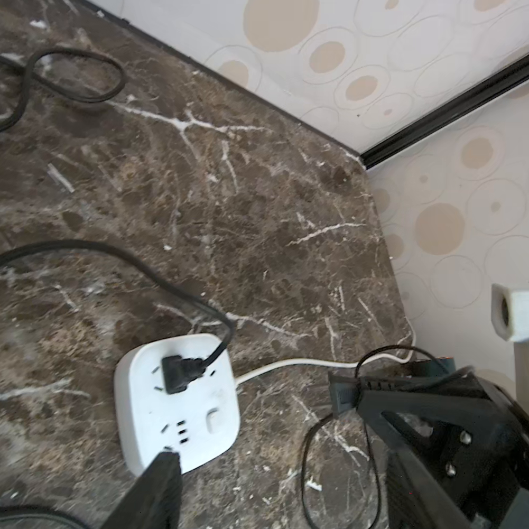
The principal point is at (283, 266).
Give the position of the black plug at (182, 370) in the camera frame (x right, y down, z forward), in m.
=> (-0.080, 0.075, 0.285)
